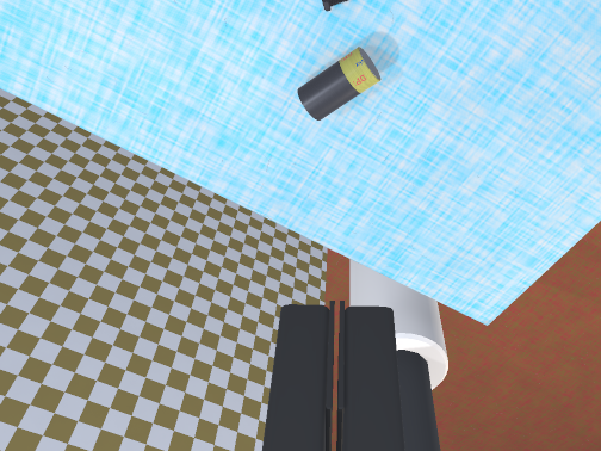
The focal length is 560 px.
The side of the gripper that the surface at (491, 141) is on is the right.
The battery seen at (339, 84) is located 25.7 cm from the end effector's fingertips.
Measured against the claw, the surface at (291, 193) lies left.
